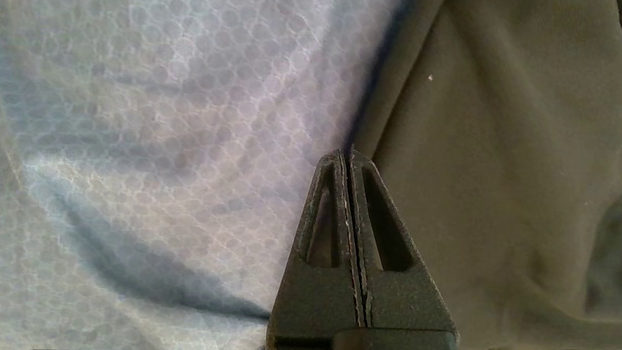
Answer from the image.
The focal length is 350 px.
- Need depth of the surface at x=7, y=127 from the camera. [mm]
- 137 mm
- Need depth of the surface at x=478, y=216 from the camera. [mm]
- 208 mm
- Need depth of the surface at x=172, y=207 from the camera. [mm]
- 150 mm
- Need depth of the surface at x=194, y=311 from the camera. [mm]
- 166 mm
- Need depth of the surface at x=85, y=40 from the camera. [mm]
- 132 mm
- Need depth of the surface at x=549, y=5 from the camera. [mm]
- 171 mm
